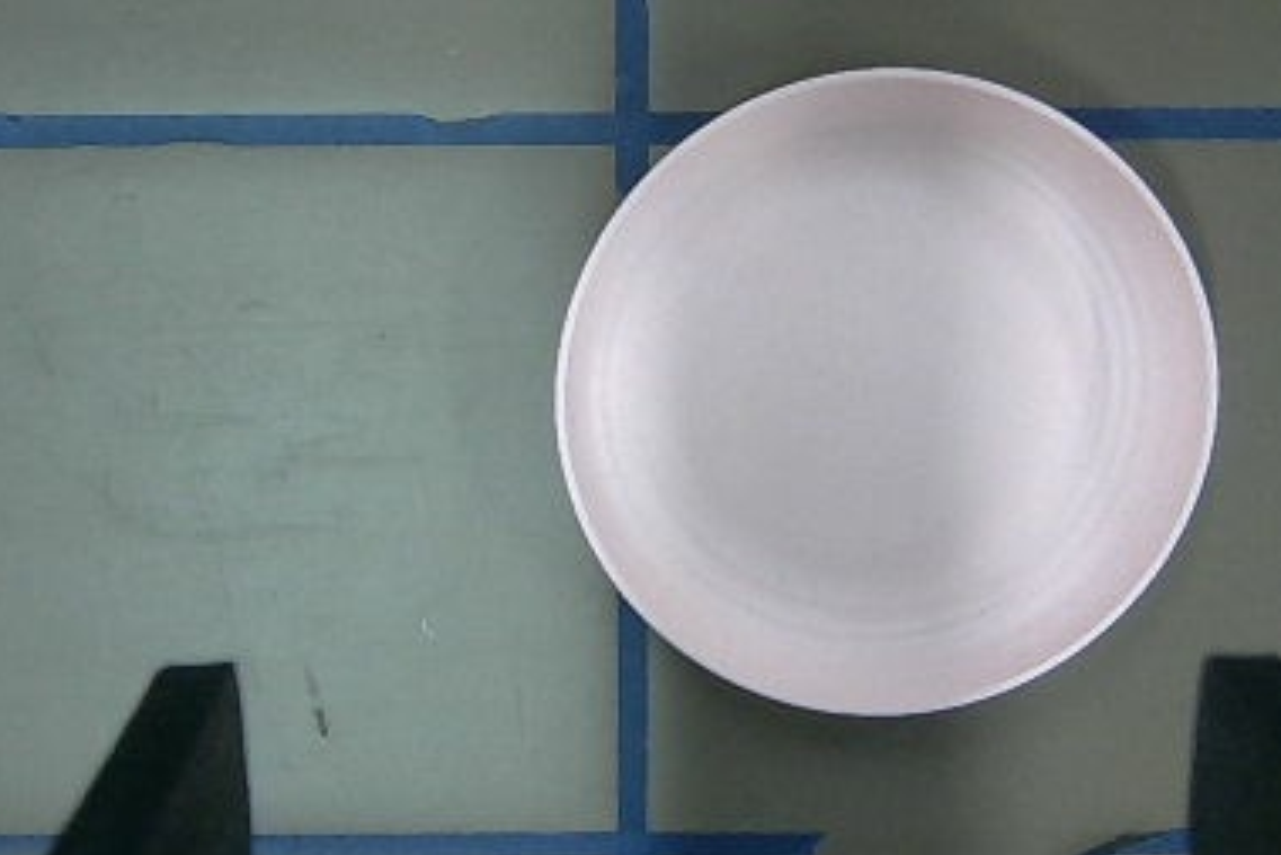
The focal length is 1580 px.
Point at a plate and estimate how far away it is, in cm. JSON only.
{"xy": [887, 403], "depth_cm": 49.5}
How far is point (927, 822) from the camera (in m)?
0.524
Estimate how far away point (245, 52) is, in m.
0.480
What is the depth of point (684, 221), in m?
0.476
